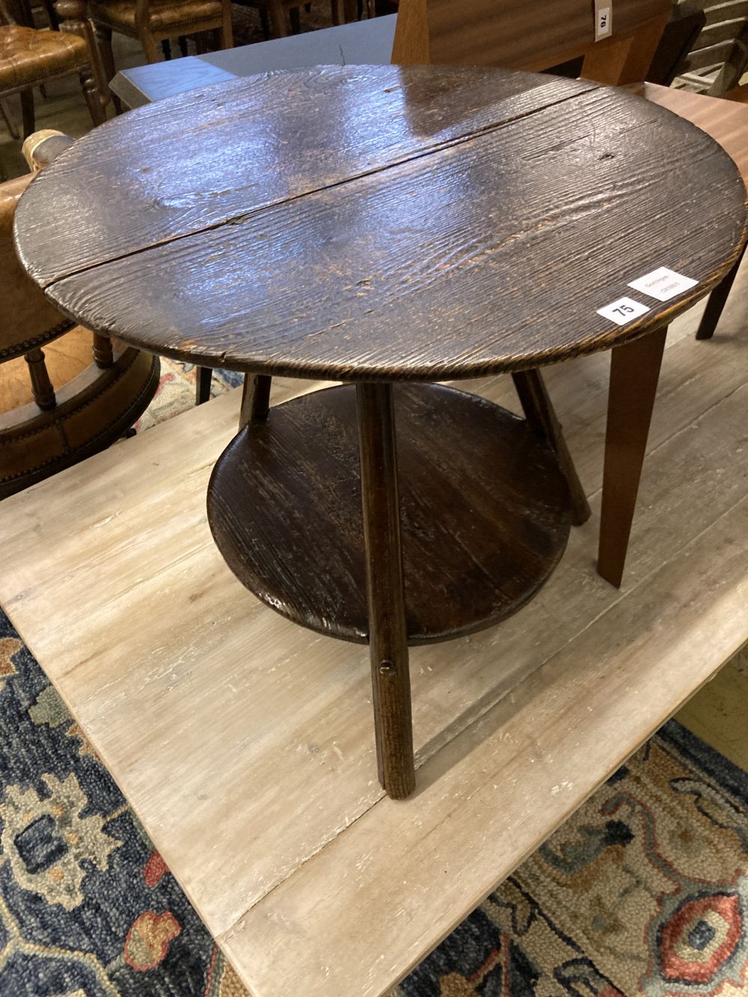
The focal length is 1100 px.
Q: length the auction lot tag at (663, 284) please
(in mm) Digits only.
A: 63
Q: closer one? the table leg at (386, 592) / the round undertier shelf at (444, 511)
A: table leg
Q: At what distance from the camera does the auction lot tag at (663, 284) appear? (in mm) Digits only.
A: 1002
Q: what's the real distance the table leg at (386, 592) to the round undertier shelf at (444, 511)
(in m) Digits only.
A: 0.362
